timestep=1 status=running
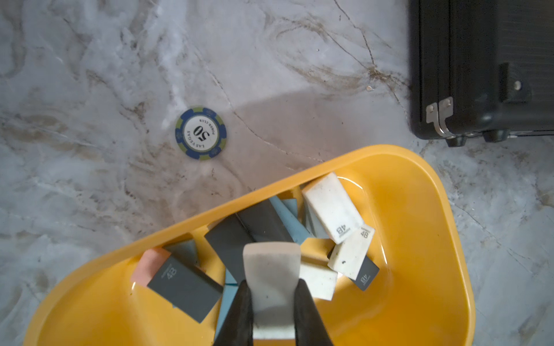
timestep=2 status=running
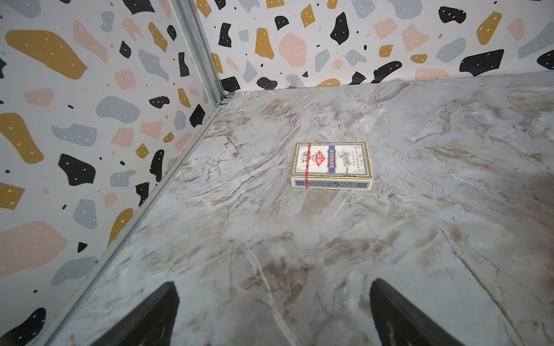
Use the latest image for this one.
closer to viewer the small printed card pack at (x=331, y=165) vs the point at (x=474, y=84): The small printed card pack at (x=331, y=165).
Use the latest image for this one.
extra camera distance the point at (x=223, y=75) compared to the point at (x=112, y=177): 18.1 centimetres.
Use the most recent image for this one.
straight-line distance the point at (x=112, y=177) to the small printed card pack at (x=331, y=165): 31.1 centimetres.
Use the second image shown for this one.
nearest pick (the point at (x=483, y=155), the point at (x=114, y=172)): The point at (x=483, y=155).
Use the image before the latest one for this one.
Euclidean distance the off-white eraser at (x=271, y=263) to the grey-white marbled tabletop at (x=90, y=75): 18.2 centimetres.
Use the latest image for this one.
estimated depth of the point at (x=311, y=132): 30.1 centimetres.
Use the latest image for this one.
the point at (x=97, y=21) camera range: 26.0 centimetres.
